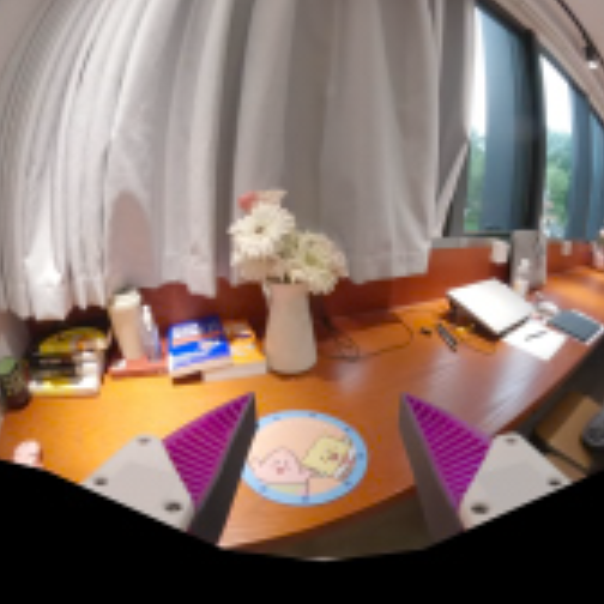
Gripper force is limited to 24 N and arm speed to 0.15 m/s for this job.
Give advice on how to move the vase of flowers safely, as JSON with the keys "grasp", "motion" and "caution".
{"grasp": "Hold the body of the vase firmly from both sides, below the blooms", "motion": "Lift slowly and keep it upright", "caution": "Avoid crushing the flowers or tipping the vase, which may be fragile"}
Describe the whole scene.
A long wooden desk runs beneath pale curtains, with windows showing greenery at the right. Books, bottles, flowers and a round cartoon mat sit on the nearer part of the desk, while a silver device, paper and cables lie farther along. Two gripper fingers with purple ridged inner faces reach in from the bottom of the view.
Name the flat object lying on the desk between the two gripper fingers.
It is a round mat with a light-blue border and cartoon characters on it.
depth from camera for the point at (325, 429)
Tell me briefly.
Approximately 0.539 m.
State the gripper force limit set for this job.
The gripper force limit is 24 N.
